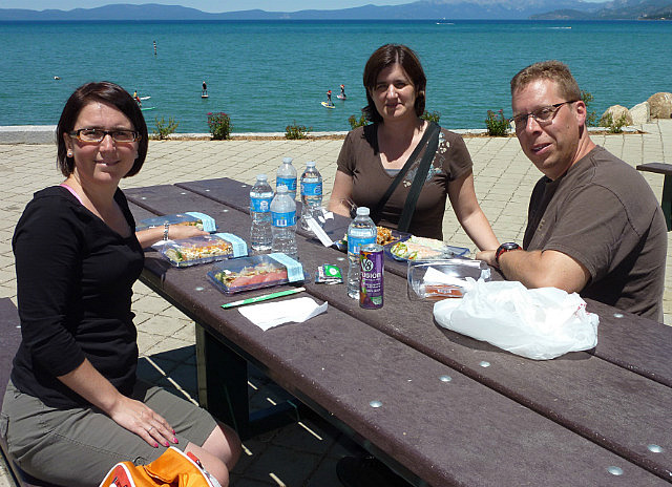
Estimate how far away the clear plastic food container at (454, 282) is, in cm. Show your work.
Edge pixels: (407, 282), (491, 276)
Physical size ≈ 34.4 cm
Apparent size = √((491 − 407)² + (282 − 276)²) = 84 px
Focal length ≈ 650 px
Depth = focal length × physical size / apparent size = 650 × 34.4 / 84 = 266.2 cm
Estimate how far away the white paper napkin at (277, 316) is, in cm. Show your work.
Edge pixels: (244, 317), (327, 304)
Physical size ≈ 30.7 cm
Apparent size = √((327 − 244)² + (317 − 304)²) = 84 px
Depth = focal length × physical size / apparent size = 650 × 30.7 / 84 = 237.6 cm
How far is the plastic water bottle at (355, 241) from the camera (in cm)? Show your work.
Edge pixels: (358, 207), (358, 300)
Physical size ≈ 37.5 cm
Apparent size = 300 − 207 = 93 px
Depth = focal length × physical size / apparent size = 650 × 37.5 / 93 = 262.1 cm
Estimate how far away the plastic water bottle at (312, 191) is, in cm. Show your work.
Edge pixels: (308, 161), (308, 231)
Physical size ≈ 39.3 cm
Apparent size = 231 − 161 = 70 px
Depth = focal length × physical size / apparent size = 650 × 39.3 / 70 = 364.9 cm
